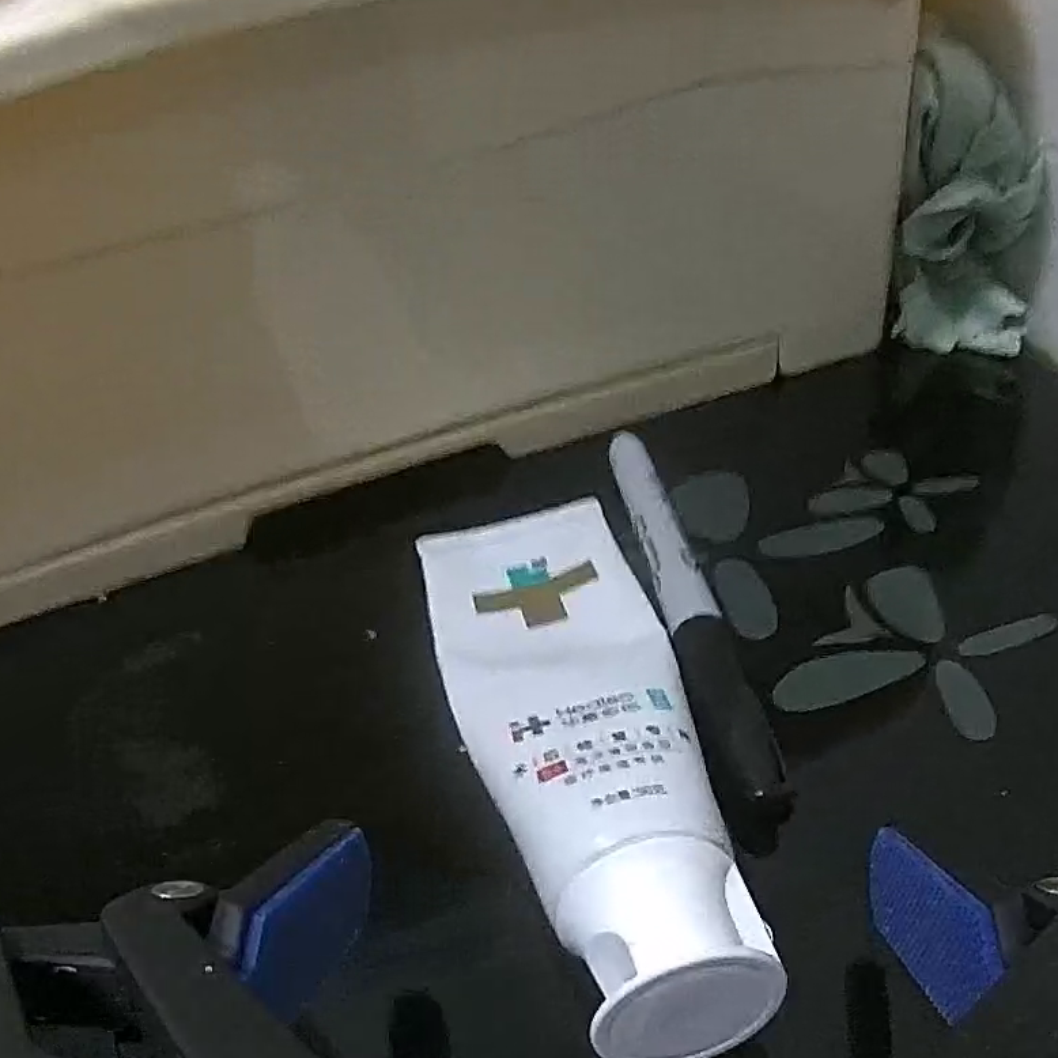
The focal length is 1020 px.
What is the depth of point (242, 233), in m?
0.221
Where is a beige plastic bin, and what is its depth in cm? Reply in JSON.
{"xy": [299, 196], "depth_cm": 22.1}
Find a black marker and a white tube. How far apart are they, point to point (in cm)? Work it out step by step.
Black marker: at (694, 631), depth ~ 22.3 cm
White tube: at (592, 740), depth ~ 17.5 cm
Gap in the image plane ~ 2.7 cm
Depth gap = 22.3 - 17.5 = 4.8 cm
Total distance = sqrt(gap in the image plane**2 + depth gap**2) = sqrt(2.7**2 + 4.8**2) = 5.5 cm
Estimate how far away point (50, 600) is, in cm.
25.3
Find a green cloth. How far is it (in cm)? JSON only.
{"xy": [973, 223], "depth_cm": 31.0}
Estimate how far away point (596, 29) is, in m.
0.224
